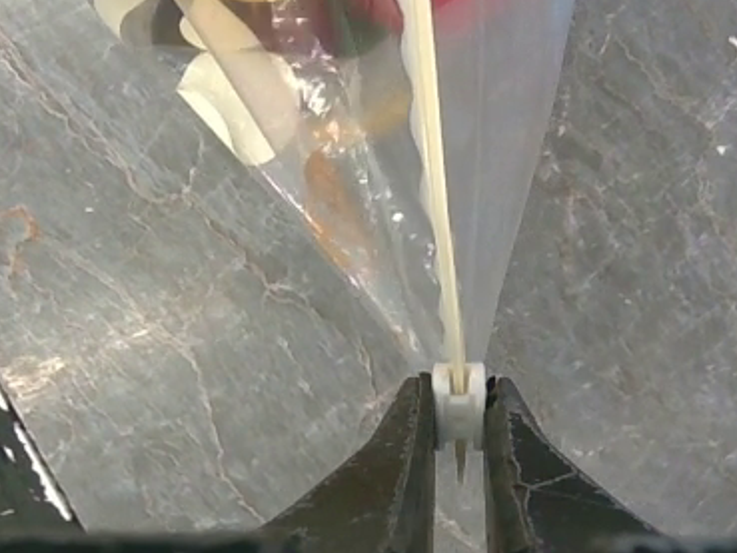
Distance of the surface at (628, 276) from camera < 190mm? Nope
Of the surface at (676, 200) and the surface at (498, 424), which lies nearer to the camera? surface at (498, 424)
does the surface at (670, 138) sit further than 260mm away from the lens Yep
Does the gap between the lens and the surface at (262, 328) exceed 500mm? Nope
